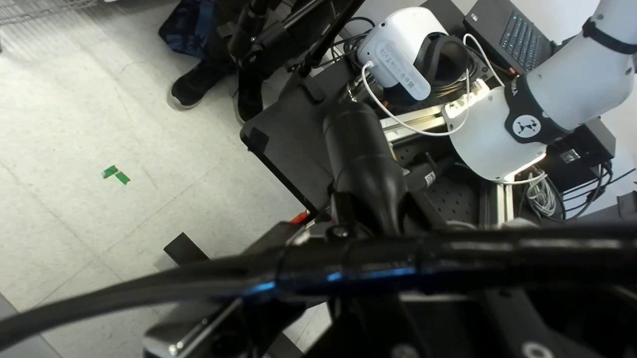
Where along the depth axis is point [472, 162], counting from the camera? Roughly is fine.
Answer:
645 mm
Where along the depth axis is point [179, 26], counting from the camera? Roughly is fine.
Answer:
1368 mm
Where along the depth axis is point [573, 190], counting from the camera? Roughly is fine.
Answer:
970 mm
Where along the depth axis is point [119, 39], counting from the camera? Roughly is fine.
Answer:
1316 mm
Where along the depth axis is point [508, 293], counting from the camera? Roughly is fine.
Answer:
89 mm
Where along the depth axis is point [289, 116], counting from the camera? Roughly is fine.
Answer:
532 mm
Point [179, 26] to point [119, 39], how far? Roughly is fine.
Answer:
215 mm
Give an estimate of the distance between point [117, 277] and point [289, 116]. Roughly is fine.
Answer:
779 mm
